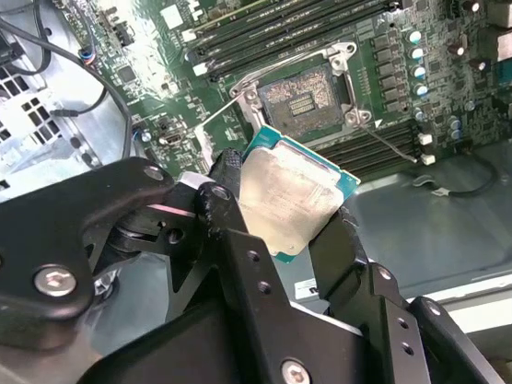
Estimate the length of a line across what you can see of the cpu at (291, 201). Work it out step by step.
Physical span ~ 4.1 cm
Opposite edges: (241, 170), (325, 223)
Span in pixels = sqrt((325 - 241)**2 + (223 - 170)**2) = 99 px
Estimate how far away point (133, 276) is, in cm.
36.4
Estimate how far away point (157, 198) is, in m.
0.100
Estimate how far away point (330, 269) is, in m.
0.136
